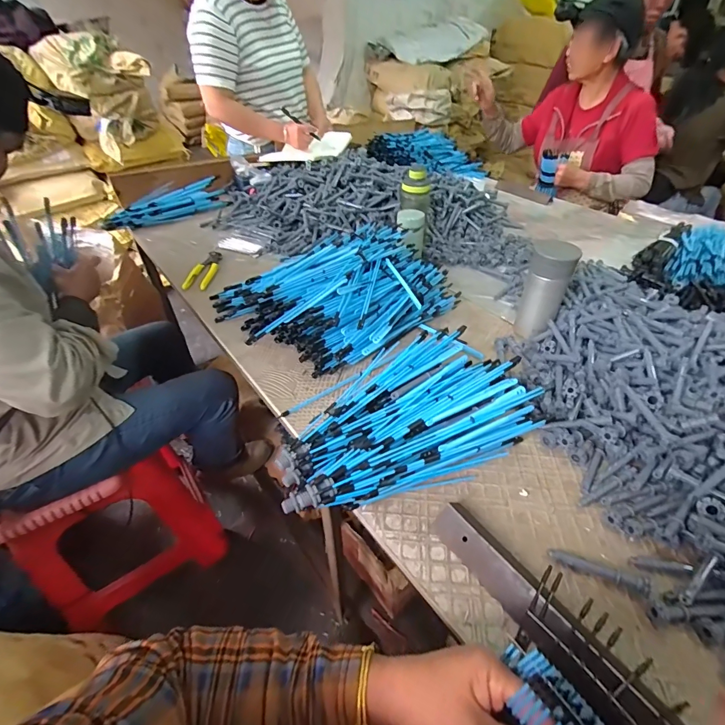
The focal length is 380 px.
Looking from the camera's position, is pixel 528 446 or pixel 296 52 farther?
pixel 296 52

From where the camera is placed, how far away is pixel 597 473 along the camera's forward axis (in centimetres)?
47.6

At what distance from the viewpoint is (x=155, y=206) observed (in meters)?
1.072

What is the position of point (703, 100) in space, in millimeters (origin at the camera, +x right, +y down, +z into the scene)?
(1429, -1094, 1499)

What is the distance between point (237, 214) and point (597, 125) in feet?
4.004

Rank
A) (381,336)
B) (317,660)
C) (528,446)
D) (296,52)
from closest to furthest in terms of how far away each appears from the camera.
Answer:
(317,660), (528,446), (381,336), (296,52)

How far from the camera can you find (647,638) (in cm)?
35.1

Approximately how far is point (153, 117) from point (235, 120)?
86.8 centimetres

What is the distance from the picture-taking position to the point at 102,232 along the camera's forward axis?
4.020ft

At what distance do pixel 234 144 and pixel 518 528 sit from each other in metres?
1.410

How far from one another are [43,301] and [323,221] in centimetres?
60.9

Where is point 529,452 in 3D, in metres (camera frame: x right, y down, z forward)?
(0.229, 0.122, 0.509)

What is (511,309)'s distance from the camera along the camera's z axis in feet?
2.535

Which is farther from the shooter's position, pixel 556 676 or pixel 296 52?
pixel 296 52

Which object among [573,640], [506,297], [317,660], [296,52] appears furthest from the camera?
[296,52]

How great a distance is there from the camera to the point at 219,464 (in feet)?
3.702

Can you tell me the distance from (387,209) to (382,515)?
2.686ft

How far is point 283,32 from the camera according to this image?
1209 mm

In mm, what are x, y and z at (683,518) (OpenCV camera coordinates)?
(360, 174, 411)

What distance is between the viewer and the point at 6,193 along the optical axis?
161.4 centimetres

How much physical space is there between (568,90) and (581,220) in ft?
1.758

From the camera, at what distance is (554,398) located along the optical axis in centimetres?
53.8
